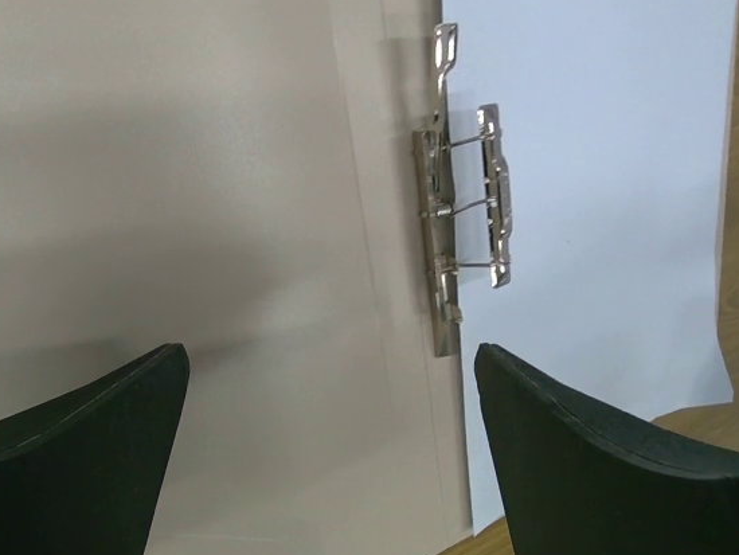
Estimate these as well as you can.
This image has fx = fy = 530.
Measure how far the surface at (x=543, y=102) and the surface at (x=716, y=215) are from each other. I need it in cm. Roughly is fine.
About 17 centimetres, straight-line.
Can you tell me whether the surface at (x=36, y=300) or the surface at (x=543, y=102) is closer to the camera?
The nearer one is the surface at (x=36, y=300).
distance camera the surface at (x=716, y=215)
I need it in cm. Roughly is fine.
It's roughly 33 centimetres from the lens.
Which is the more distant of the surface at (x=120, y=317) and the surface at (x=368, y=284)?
The surface at (x=368, y=284).
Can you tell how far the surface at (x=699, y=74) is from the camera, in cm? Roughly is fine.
Approximately 29 centimetres.
